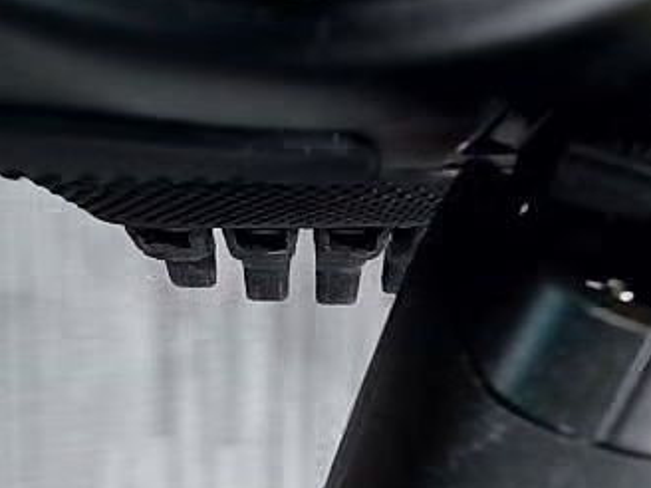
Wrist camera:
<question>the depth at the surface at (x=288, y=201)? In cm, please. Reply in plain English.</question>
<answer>Looks like 9.0 centimetres.</answer>
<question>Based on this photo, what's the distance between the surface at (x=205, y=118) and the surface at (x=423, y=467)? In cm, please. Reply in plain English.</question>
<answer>Around 4.6 centimetres, point to point.</answer>
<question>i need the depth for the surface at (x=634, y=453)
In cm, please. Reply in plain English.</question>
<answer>The surface at (x=634, y=453) sits about 6.2 centimetres away.</answer>
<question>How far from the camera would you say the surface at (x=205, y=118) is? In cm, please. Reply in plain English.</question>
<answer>6.4 centimetres, roughly.</answer>
